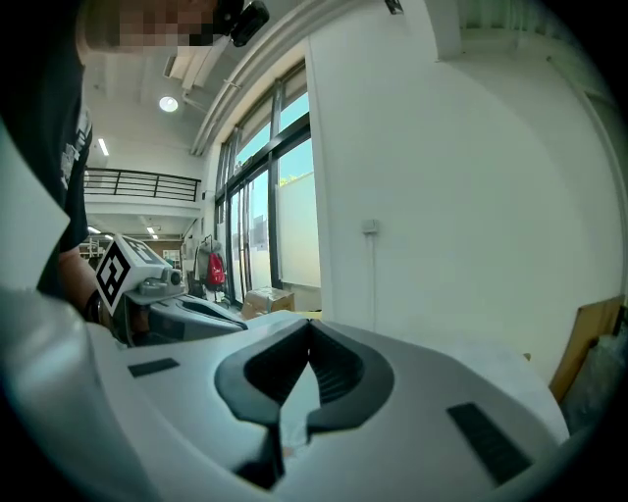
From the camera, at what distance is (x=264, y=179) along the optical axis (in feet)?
6.564

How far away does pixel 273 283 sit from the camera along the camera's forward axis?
183.7 cm

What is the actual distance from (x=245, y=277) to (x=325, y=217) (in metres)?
1.955

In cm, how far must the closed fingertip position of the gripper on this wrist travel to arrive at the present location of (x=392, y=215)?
79.7

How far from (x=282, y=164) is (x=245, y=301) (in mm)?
1747

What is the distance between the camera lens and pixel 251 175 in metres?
2.192

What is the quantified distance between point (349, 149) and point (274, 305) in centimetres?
133.5

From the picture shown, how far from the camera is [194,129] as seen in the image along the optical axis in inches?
110.02

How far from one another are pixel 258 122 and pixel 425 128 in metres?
2.956

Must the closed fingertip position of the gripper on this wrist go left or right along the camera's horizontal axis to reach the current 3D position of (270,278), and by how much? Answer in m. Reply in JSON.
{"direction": "left", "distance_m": 0.574}

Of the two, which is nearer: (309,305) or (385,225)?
(385,225)

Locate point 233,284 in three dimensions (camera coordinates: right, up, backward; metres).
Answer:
(-1.601, -0.753, -2.698)

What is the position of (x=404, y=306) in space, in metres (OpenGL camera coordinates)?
(0.494, -0.320, -0.692)

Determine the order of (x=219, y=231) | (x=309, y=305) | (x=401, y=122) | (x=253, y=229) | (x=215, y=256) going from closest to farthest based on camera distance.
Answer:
(x=401, y=122), (x=309, y=305), (x=253, y=229), (x=215, y=256), (x=219, y=231)

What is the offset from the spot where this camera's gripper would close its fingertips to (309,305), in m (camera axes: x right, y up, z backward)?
(-0.034, -0.613, -1.514)

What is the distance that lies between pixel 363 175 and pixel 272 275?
5.029ft

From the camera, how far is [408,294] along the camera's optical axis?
2.238 ft

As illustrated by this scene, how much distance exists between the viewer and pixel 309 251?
1520mm

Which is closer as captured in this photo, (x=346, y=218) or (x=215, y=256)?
(x=346, y=218)

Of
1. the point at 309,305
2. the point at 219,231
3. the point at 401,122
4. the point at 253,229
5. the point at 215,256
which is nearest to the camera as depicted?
the point at 401,122

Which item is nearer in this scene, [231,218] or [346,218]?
[346,218]

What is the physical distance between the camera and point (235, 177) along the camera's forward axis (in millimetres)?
2432

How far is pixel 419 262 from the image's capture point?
25.64 inches

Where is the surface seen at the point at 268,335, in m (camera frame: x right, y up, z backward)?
(-0.027, -0.054, -0.080)

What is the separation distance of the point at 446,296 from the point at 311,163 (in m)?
1.626

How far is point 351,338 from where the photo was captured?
8.0 cm

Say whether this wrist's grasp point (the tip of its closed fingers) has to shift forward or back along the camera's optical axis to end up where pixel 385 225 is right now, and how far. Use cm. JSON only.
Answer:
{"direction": "forward", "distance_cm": 65.6}
